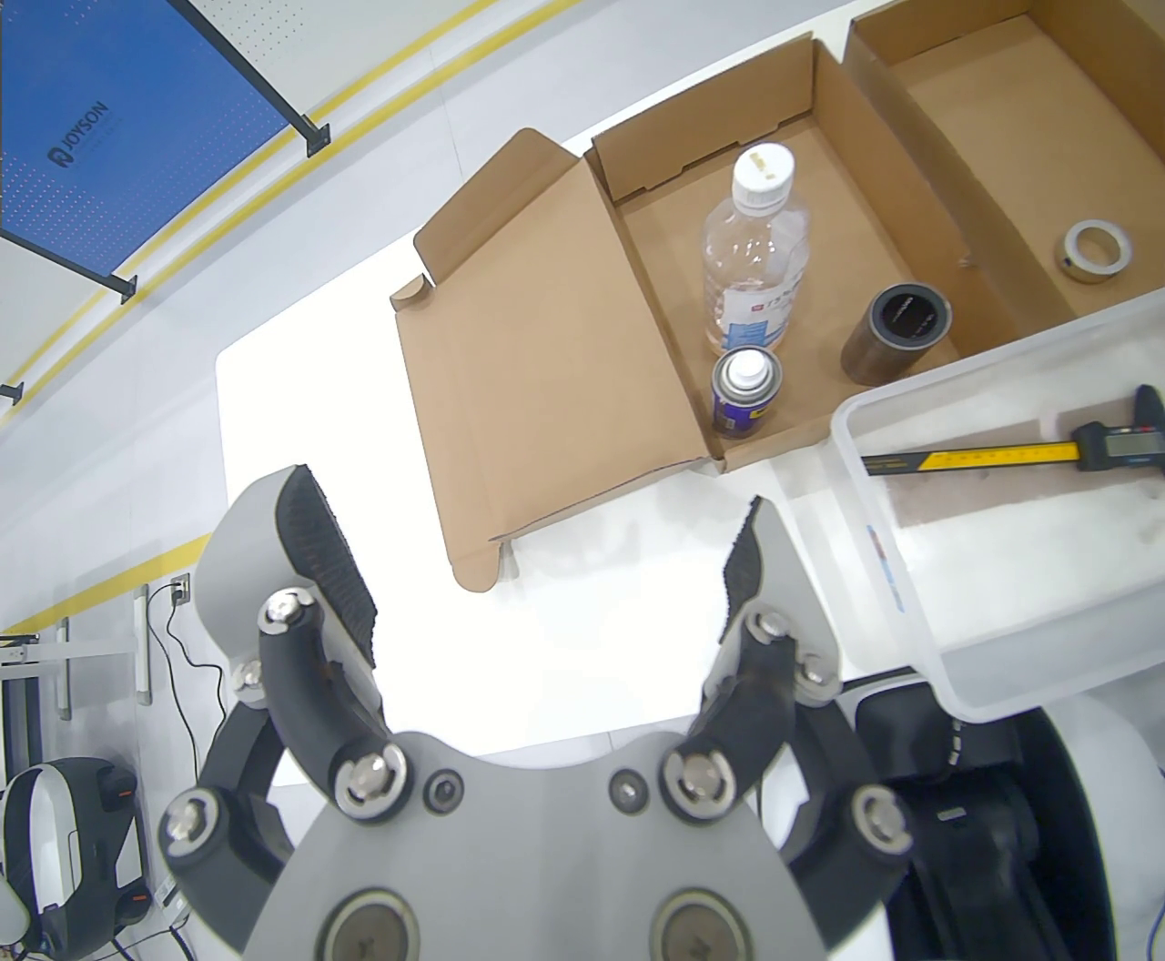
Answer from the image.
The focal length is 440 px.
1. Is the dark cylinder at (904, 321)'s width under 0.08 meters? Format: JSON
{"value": true}
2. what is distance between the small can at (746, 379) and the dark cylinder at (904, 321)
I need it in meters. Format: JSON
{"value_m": 0.137}
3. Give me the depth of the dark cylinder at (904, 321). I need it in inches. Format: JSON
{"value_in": 11.8}
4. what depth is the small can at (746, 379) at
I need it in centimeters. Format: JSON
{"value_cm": 28.0}
